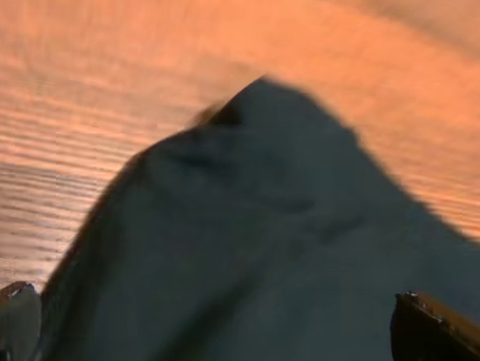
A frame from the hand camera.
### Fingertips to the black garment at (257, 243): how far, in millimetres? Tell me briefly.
The black garment is 92 millimetres away.

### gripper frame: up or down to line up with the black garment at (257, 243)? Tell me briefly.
It's down in the gripper's frame.

